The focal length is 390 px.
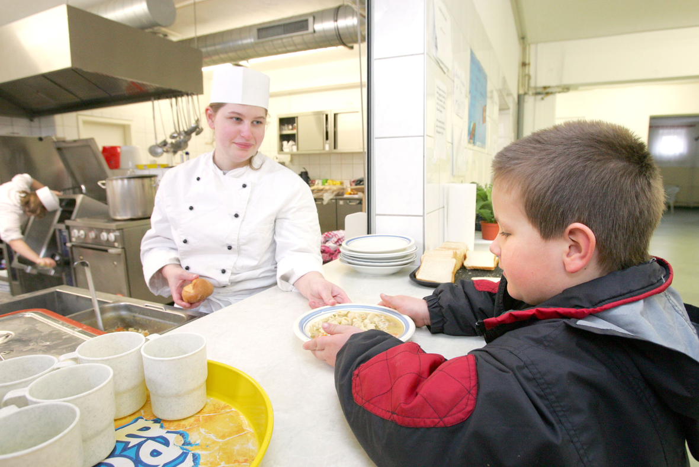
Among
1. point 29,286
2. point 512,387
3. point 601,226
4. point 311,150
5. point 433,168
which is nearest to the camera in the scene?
point 512,387

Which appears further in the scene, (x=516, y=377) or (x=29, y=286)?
(x=29, y=286)

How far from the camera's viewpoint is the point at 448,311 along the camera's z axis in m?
0.91

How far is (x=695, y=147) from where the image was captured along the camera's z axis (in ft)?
24.2

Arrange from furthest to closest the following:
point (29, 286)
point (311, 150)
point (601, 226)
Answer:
point (311, 150)
point (29, 286)
point (601, 226)

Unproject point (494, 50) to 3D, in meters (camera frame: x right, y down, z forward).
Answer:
(1.33, -1.67, 3.55)

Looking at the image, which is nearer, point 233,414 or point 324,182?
point 233,414

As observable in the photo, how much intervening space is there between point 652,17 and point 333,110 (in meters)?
4.45

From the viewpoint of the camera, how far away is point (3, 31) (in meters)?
3.06

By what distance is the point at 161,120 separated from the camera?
19.5 ft

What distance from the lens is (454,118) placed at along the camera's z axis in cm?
214

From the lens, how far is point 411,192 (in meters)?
1.66

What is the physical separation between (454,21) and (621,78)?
5.38 m

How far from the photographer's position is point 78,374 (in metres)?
0.51

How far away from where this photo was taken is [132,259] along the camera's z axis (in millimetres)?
2912

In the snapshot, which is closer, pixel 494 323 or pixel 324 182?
pixel 494 323

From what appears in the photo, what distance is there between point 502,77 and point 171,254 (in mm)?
4061

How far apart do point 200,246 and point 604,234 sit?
1270mm

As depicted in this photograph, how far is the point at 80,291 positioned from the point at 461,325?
1380mm

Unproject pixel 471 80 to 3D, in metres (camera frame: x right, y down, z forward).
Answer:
(0.81, -1.02, 2.59)

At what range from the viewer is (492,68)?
11.5ft

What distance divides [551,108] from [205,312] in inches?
269

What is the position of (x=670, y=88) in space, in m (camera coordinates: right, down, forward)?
(5.71, -2.58, 6.90)
